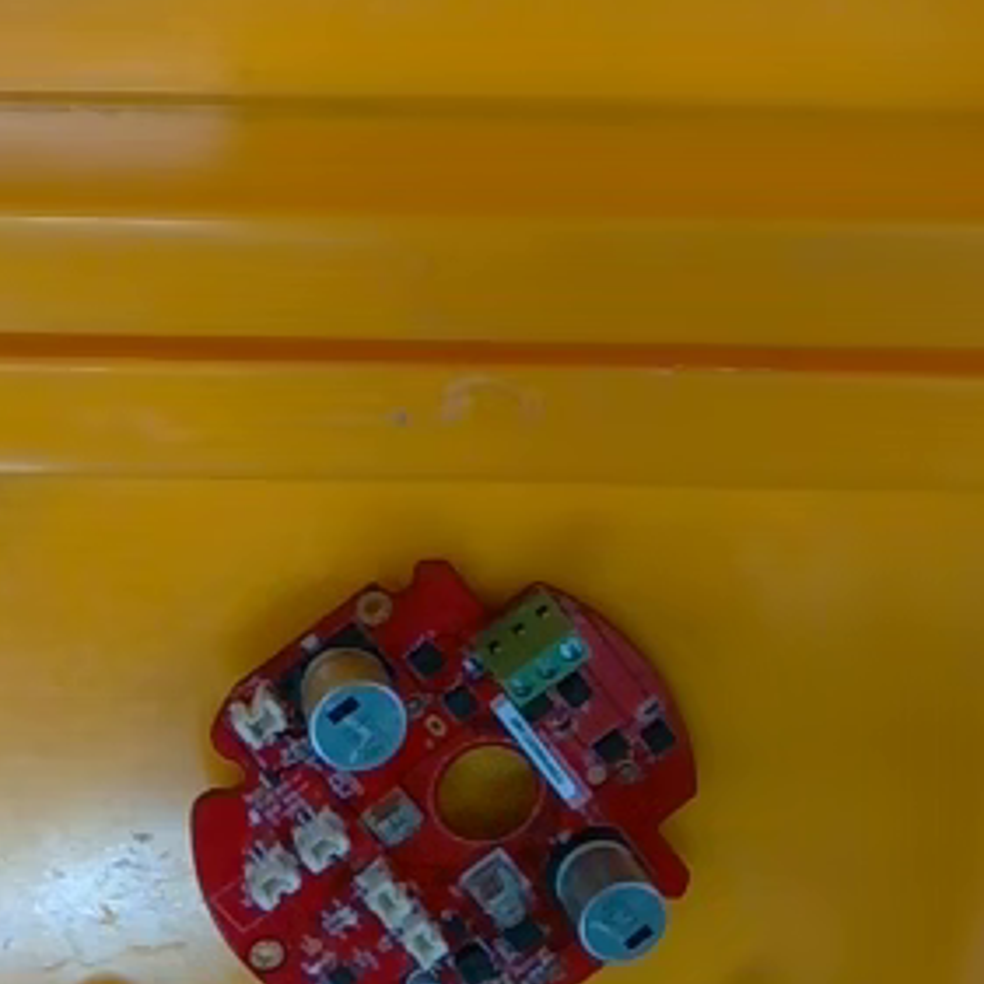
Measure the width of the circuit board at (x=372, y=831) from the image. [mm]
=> 91
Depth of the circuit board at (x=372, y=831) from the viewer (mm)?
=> 245
